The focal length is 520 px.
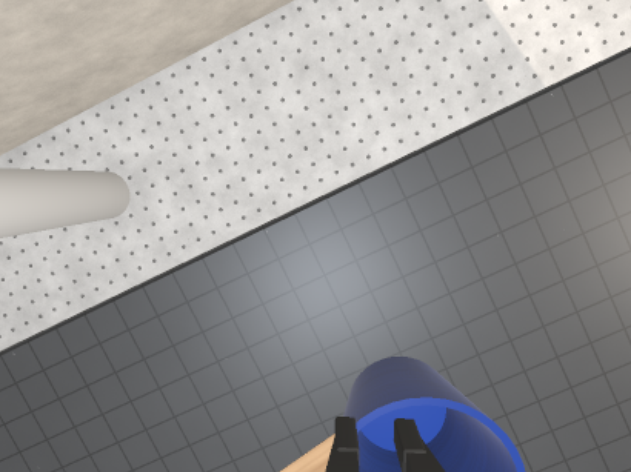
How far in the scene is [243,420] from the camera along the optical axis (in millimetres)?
278

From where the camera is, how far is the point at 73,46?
0.712 metres

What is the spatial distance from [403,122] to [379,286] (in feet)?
2.432

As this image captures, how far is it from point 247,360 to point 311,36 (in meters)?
0.798

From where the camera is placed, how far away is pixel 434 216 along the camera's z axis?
263mm

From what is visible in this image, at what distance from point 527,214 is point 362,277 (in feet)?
0.284

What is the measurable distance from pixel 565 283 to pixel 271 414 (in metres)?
0.165

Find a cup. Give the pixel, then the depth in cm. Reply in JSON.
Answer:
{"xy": [434, 423], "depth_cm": 27.0}

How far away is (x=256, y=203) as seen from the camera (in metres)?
0.984

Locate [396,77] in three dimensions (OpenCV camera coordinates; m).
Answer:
(0.145, -0.285, 0.951)

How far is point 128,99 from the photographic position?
3.184ft

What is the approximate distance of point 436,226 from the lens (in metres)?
0.263

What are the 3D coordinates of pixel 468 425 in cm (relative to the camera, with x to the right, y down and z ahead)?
(7.0, 8.6, 24.0)

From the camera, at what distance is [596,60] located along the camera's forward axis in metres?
0.937

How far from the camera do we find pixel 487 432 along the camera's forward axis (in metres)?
0.214
